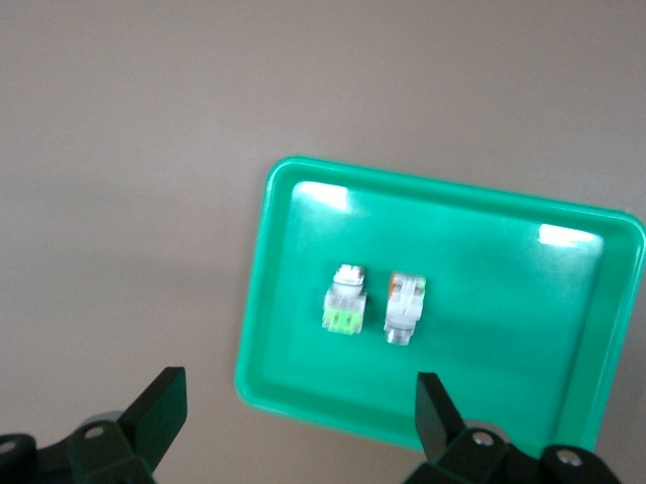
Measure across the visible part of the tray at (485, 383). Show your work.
Real size ≈ 34.1 cm
Edge pixels: (249, 284), (621, 348)
Apparent size = √((621 − 249)² + (348 − 284)²) = 377 px
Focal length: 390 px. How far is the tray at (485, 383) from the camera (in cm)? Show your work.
Distance = focal length × real size ÷ apparent size = 390 × 34.1 ÷ 377 = 35.3 cm
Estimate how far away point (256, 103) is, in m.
0.385
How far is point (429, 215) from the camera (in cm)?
37.2
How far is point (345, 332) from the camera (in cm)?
39.5
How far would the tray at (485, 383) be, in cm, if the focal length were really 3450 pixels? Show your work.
Distance = focal length × real size ÷ apparent size = 3450 × 34.1 ÷ 377 = 312.1 cm
